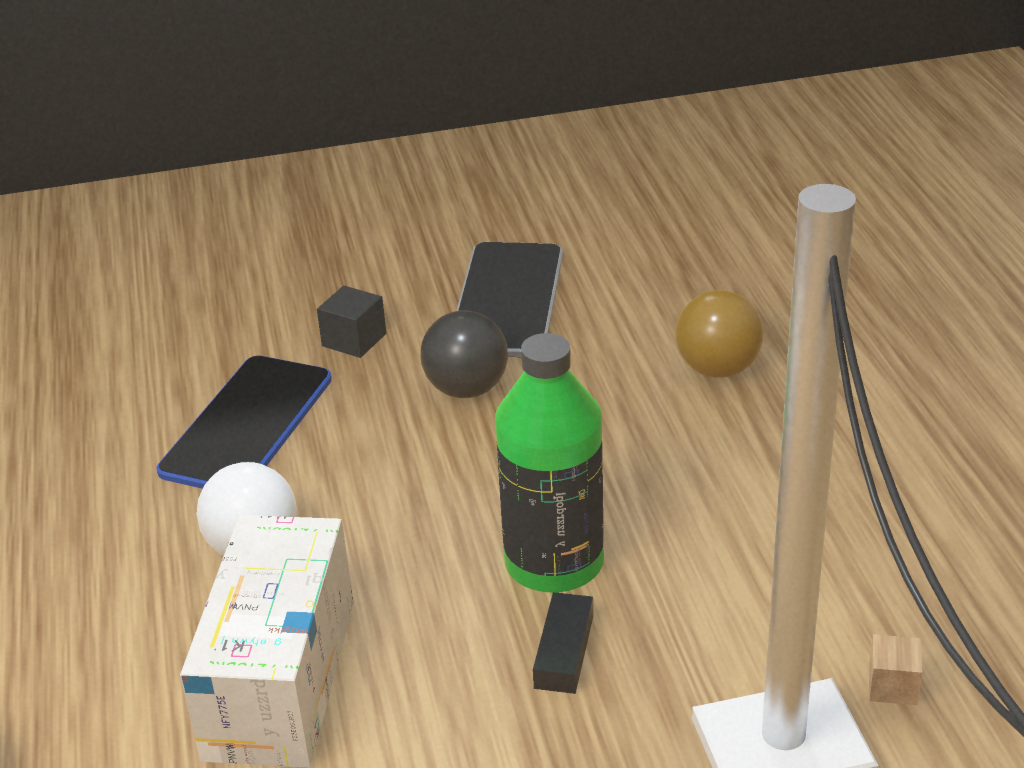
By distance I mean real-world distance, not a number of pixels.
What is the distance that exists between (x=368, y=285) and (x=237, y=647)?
1.646 ft

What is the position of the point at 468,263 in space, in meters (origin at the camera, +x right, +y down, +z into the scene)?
(-0.037, -0.104, 1.401)

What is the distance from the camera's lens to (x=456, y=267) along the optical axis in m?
1.40

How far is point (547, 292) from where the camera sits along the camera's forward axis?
1.34m

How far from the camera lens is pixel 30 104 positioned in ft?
4.89

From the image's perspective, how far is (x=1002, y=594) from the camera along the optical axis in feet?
3.45

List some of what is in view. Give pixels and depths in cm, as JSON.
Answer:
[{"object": "block", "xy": [351, 321], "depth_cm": 127.6}, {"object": "ball", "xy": [241, 499], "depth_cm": 106.8}]

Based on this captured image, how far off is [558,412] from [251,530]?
20.7 centimetres

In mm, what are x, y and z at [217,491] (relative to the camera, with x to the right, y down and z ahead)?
(-194, 71, 1074)

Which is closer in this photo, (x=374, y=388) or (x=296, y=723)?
(x=296, y=723)

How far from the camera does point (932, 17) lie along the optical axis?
1.65 metres

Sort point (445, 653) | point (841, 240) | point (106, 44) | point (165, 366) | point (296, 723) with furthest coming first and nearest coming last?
point (106, 44) → point (165, 366) → point (445, 653) → point (296, 723) → point (841, 240)

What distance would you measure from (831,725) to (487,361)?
15.50 inches

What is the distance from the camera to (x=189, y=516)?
1150mm

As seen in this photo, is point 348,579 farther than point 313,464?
No

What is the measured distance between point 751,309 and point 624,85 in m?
0.46

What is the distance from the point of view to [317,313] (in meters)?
1.29

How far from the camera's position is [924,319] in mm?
1304
